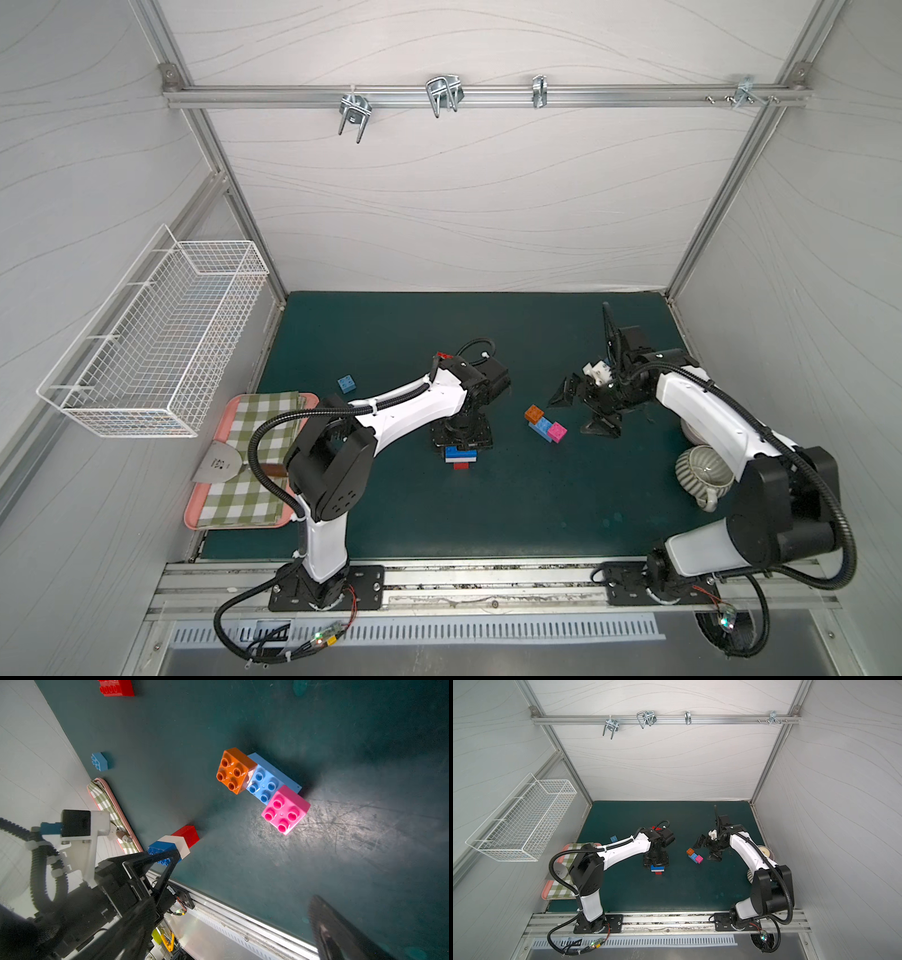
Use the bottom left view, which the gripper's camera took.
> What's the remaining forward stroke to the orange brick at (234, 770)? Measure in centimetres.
9.8
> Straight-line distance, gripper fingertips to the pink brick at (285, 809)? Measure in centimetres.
9.5
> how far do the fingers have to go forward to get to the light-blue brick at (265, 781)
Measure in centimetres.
10.4
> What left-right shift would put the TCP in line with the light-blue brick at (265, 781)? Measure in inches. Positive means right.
1.6
